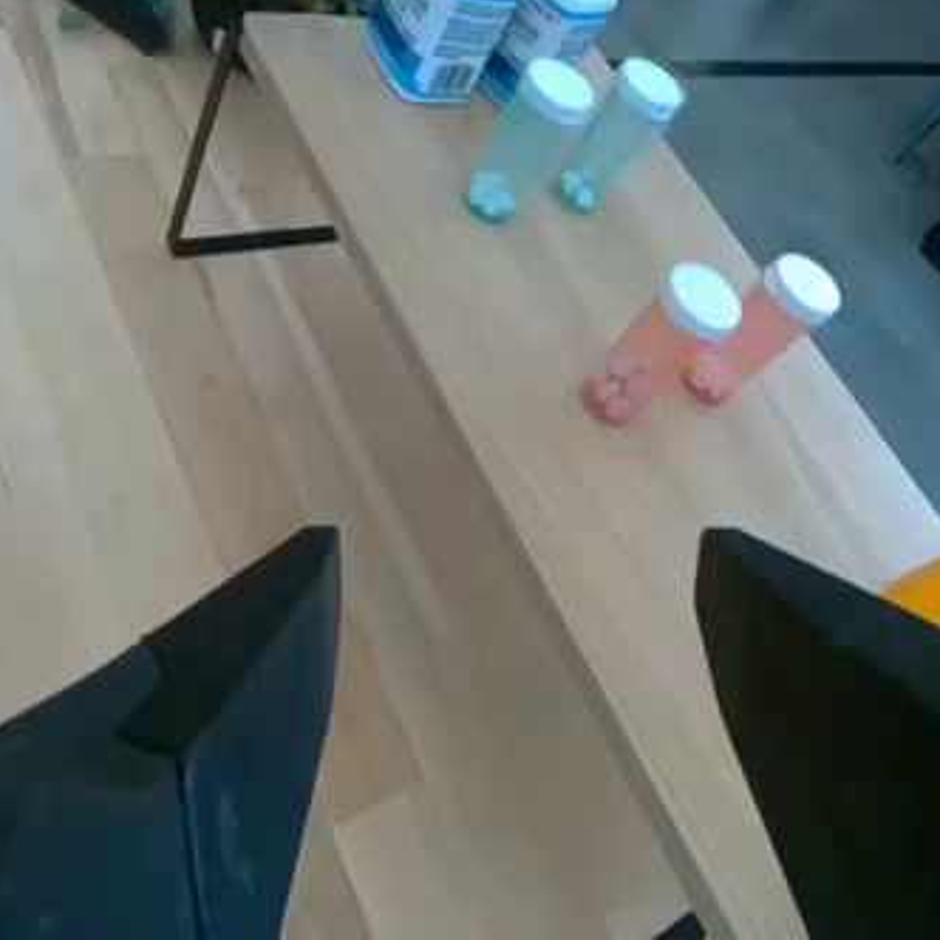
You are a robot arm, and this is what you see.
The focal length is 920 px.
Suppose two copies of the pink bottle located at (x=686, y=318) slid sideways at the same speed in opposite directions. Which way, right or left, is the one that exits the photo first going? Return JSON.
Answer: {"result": "right"}
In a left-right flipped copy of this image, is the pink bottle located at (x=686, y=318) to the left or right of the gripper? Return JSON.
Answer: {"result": "left"}
